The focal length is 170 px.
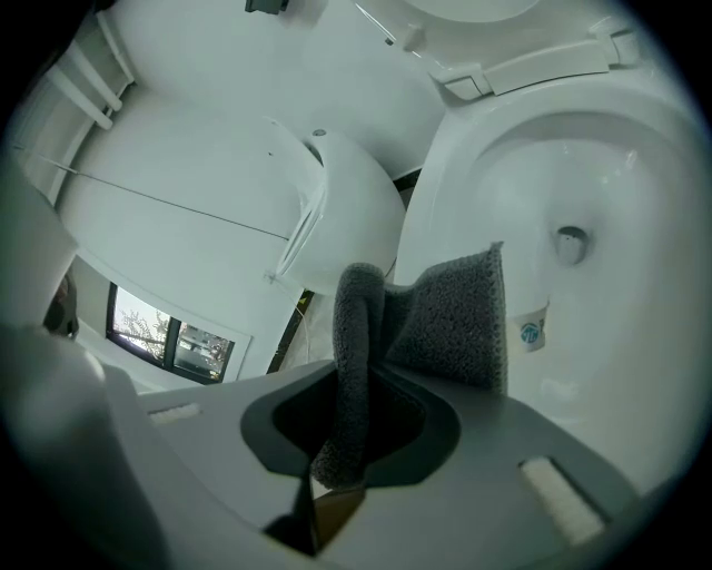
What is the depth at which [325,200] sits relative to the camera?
1.754 ft

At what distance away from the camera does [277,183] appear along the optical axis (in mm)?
1103

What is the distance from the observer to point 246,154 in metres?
0.936

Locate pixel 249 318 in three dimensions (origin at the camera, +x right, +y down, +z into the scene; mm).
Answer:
(-868, 322, 1219)

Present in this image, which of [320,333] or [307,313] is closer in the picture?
[320,333]

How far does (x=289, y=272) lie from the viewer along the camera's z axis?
1.985 feet

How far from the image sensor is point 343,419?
0.085 metres

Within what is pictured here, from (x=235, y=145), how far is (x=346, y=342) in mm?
1548

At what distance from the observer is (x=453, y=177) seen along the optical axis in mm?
167

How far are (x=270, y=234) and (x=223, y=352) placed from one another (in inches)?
42.81

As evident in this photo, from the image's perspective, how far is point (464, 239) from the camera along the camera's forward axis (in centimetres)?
16.8

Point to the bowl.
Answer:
(606, 190)

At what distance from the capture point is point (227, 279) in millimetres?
1101

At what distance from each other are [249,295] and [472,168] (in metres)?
1.455

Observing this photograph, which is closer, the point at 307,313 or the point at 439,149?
the point at 439,149

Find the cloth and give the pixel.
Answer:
[445, 318]

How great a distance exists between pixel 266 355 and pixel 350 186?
1.492 meters

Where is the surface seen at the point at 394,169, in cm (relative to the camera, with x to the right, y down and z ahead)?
(21.7, -62.3, 83.9)

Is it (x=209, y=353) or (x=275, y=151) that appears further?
(x=209, y=353)
